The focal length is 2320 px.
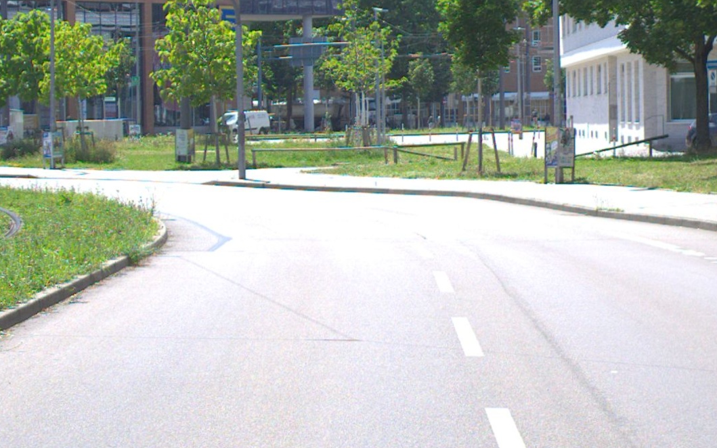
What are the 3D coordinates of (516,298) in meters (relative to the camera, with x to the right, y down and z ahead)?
(1.44, 0.68, 21.24)

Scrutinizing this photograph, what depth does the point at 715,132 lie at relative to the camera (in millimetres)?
71761

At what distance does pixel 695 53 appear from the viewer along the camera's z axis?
237 feet

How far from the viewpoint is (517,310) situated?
19.7 metres

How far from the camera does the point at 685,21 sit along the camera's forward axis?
61276mm

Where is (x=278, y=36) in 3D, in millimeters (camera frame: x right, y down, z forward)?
(-2667, -6200, 76996)

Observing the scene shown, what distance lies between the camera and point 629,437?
38.6 feet

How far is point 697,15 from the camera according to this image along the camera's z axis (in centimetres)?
6100

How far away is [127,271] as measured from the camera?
2292 cm

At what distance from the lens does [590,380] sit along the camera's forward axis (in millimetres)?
14370

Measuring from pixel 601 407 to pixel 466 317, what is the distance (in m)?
6.03

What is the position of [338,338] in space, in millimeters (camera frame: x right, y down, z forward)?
(-150, 834, 16991)

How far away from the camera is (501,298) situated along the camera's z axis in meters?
21.2
